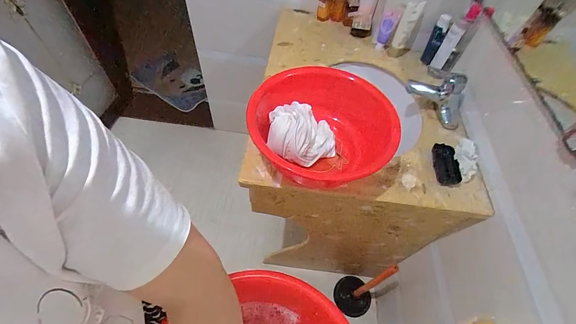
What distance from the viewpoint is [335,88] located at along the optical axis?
0.690 meters

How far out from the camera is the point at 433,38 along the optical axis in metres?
0.819

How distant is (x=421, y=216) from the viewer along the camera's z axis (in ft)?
2.293

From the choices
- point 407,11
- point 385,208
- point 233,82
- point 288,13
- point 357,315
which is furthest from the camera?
point 233,82

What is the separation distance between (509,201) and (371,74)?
1.902ft

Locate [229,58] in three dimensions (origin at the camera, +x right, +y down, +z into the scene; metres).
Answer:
(-0.268, -0.476, 1.258)

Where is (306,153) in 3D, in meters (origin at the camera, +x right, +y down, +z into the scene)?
(0.043, -0.020, 0.625)

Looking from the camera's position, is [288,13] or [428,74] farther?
[288,13]

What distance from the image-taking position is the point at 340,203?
678 millimetres

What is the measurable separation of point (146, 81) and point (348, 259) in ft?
5.575

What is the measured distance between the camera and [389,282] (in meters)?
1.137

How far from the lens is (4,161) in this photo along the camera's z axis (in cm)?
14.4

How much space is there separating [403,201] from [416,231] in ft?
0.745

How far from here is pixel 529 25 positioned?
85.1 cm

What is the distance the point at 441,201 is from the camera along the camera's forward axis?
0.617 metres

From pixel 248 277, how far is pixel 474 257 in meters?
0.757

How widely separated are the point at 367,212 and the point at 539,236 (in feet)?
1.762

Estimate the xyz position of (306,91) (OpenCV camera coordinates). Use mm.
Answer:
(48, -186, 723)

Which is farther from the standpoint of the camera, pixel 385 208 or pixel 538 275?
pixel 538 275

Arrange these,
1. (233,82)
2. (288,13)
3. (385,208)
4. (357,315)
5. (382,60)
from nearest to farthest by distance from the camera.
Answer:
(385,208), (382,60), (288,13), (357,315), (233,82)

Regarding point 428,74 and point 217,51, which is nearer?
point 428,74

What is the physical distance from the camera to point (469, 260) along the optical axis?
3.042 ft

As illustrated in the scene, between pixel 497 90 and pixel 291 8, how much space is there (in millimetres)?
710
